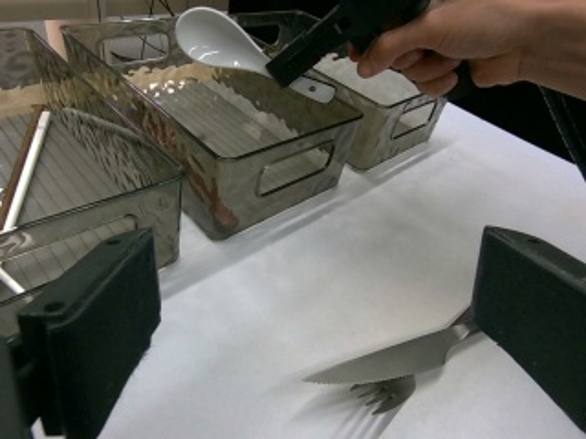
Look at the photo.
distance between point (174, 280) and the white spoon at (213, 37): 20 centimeters
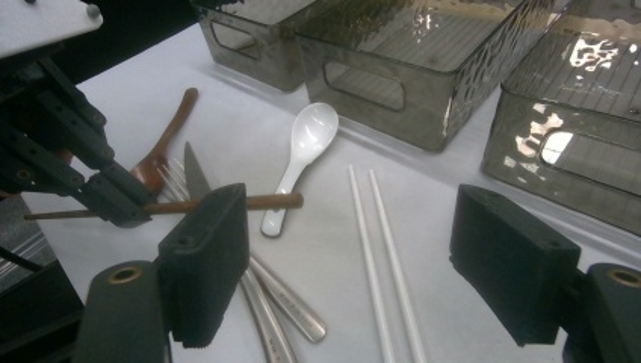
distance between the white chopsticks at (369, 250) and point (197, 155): 20 centimeters
